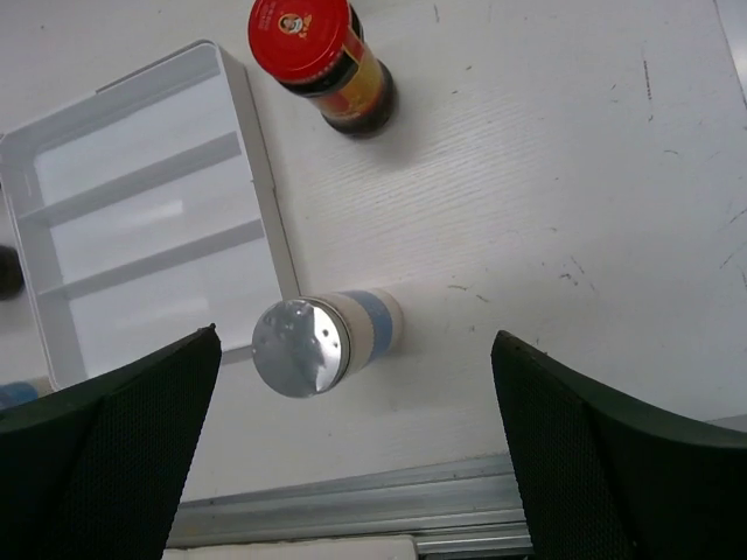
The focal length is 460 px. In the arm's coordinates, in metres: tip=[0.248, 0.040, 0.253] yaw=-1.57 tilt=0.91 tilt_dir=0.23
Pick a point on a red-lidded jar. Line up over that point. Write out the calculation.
Red-lidded jar: pixel (307, 43)
Spot straight below the gripper: (450, 305)
Error right in the image ~ -0.068 m
Error up in the image ~ 0.159 m
Image right, in the arm's axes = (cos(yaw), sin(yaw)) = (cos(-1.57), sin(-1.57)) = (0.001, -1.000)
Image up, in the arm's axes = (-sin(yaw), cos(yaw)) = (1.000, 0.001)
Move = error right * image right + error up * image up = -0.068 * (0.001, -1.000) + 0.159 * (1.000, 0.001) = (0.159, 0.068) m
New position = tip + move = (0.248, 0.040) + (0.159, 0.068) = (0.407, 0.108) m
Distance to move = sqrt(0.159**2 + 0.068**2) = 0.173 m
Lined up before the move (within 0.02 m)? 0.173 >= 0.02, so no
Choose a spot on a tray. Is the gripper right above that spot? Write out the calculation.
Tray: pixel (138, 189)
Spot straight below the gripper: (450, 305)
Error right in the image ~ -0.311 m
Error up in the image ~ 0.110 m
Image right, in the arm's axes = (cos(yaw), sin(yaw)) = (cos(-1.57), sin(-1.57)) = (0.001, -1.000)
Image up, in the arm's axes = (-sin(yaw), cos(yaw)) = (1.000, 0.001)
Move = error right * image right + error up * image up = -0.311 * (0.001, -1.000) + 0.110 * (1.000, 0.001) = (0.110, 0.311) m
New position = tip + move = (0.248, 0.040) + (0.110, 0.311) = (0.358, 0.351) m
Distance to move = sqrt(0.110**2 + 0.311**2) = 0.330 m
Lined up (within 0.02 m)? 0.330 >= 0.02, so no
